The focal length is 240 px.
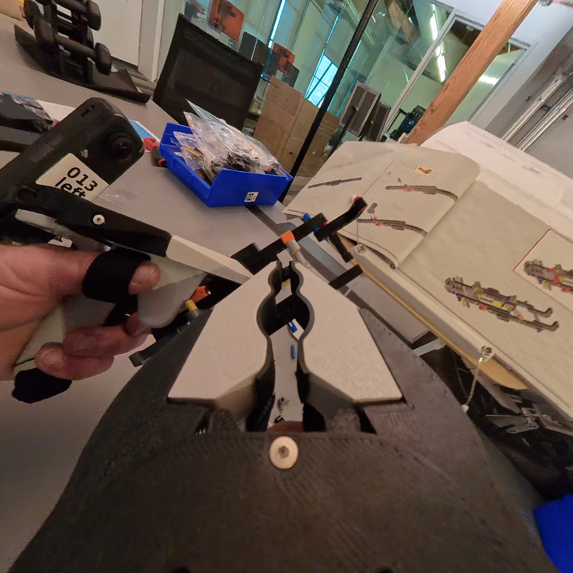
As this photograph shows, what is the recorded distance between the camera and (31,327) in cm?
15.1

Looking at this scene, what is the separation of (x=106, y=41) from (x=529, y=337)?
5788mm

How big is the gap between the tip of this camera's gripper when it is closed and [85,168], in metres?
0.168

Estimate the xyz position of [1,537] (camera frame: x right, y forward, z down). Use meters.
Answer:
(-0.189, 0.159, 0.166)

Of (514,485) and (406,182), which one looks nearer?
(406,182)

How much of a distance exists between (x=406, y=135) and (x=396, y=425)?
300.4 cm

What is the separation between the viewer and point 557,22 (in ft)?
7.973

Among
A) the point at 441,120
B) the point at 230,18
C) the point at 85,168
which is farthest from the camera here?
the point at 230,18

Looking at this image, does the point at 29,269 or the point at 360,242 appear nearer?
the point at 29,269

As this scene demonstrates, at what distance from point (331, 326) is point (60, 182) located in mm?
215

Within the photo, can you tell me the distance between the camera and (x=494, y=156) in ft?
1.308

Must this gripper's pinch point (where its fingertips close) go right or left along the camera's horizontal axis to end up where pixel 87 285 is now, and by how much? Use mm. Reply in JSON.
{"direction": "left", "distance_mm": 111}

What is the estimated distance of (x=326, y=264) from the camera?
2.137 feet

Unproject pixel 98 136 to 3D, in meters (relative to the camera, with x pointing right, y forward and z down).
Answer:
(-0.134, 0.171, -0.107)

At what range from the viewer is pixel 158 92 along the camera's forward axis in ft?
3.989

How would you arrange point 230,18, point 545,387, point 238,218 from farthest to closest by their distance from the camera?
point 230,18
point 238,218
point 545,387

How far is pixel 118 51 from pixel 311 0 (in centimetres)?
357.9

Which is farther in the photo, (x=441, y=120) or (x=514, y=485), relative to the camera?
(x=441, y=120)

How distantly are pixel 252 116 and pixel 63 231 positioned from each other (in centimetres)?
596.7

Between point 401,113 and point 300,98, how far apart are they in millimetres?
1678

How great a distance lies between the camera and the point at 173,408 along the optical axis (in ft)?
0.200

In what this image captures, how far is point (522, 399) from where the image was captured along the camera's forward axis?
1.323ft

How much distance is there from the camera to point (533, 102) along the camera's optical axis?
9.808 ft

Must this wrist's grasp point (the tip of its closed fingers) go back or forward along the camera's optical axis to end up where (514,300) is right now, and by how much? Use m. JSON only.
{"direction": "forward", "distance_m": 0.152}

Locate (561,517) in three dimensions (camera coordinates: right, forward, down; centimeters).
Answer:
(38.7, 33.9, 32.5)

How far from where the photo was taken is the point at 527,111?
9.738 ft

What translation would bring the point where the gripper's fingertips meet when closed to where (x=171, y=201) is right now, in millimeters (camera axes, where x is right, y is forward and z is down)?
(-253, 377, -171)
